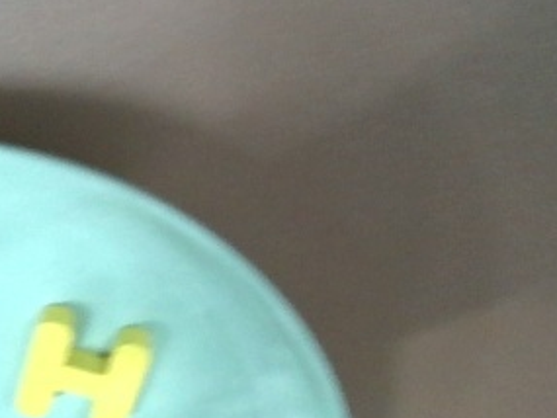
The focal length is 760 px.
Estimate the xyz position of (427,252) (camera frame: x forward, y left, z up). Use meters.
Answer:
(0.197, -0.037, -0.011)

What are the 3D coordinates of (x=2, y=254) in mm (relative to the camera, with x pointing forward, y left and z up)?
(180, 68, -11)

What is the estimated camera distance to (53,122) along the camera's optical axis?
17.2 cm

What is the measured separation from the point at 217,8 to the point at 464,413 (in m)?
0.13

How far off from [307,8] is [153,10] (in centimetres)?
3.3

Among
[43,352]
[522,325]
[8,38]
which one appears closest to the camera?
[8,38]

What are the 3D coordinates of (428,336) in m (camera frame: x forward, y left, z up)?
(0.208, -0.040, -0.035)

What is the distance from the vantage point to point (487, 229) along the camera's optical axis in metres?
0.20

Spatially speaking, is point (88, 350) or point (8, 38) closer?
point (8, 38)

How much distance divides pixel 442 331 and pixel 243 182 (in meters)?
0.07

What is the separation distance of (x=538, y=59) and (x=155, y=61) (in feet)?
0.28

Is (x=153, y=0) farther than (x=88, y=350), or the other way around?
(x=88, y=350)

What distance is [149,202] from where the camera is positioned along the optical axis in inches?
5.97

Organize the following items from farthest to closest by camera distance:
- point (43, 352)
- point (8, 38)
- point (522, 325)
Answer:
point (522, 325)
point (43, 352)
point (8, 38)

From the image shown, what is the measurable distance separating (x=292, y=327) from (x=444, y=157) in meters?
0.06

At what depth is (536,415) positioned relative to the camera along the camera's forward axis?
0.733 ft

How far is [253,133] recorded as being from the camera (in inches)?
7.02

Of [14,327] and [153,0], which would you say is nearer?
[153,0]

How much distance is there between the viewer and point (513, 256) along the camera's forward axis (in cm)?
20.0

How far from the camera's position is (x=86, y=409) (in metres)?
0.20

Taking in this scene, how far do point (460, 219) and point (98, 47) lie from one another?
0.315 feet

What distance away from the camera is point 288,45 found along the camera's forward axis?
0.17 m

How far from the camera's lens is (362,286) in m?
0.20
